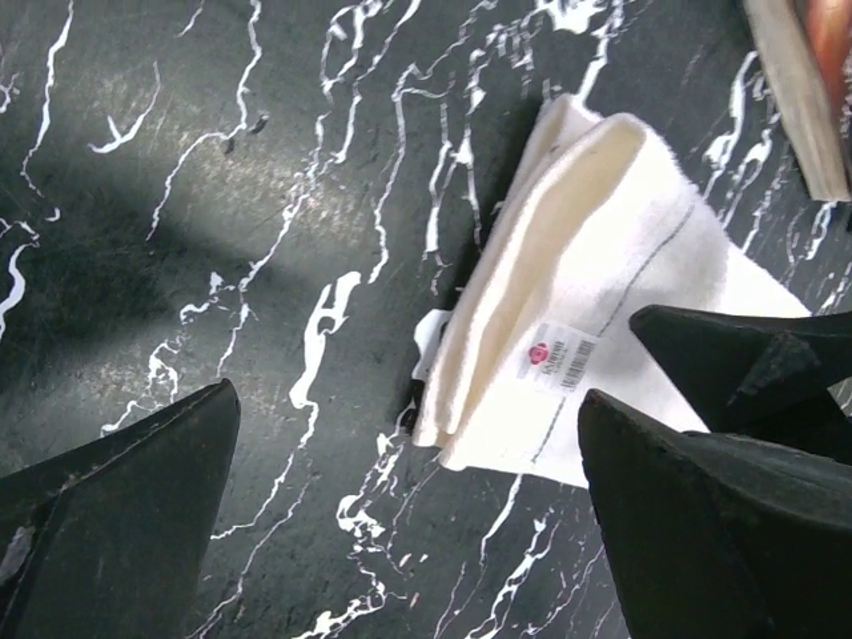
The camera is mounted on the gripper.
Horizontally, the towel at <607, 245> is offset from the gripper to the right.
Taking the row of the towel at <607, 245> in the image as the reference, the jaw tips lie below it.
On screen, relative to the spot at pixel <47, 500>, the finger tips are higher.
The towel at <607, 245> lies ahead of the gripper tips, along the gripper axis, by 0.094m.
